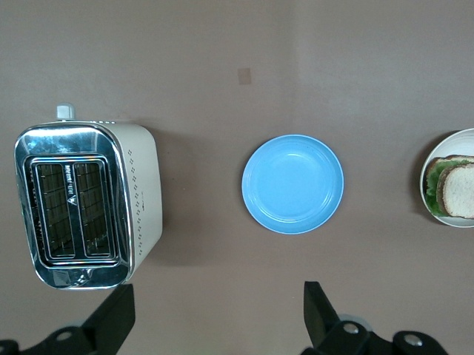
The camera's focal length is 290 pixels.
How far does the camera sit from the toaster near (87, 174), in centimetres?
It's roughly 41.5 centimetres from the lens.
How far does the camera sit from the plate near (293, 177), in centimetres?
It's roughly 57.1 centimetres from the lens.
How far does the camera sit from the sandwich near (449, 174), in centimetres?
It's roughly 52.1 centimetres from the lens.
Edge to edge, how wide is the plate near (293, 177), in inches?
Around 7.8 inches, I'd say.
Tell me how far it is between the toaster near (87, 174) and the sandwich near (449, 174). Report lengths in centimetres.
I get 61.5 centimetres.
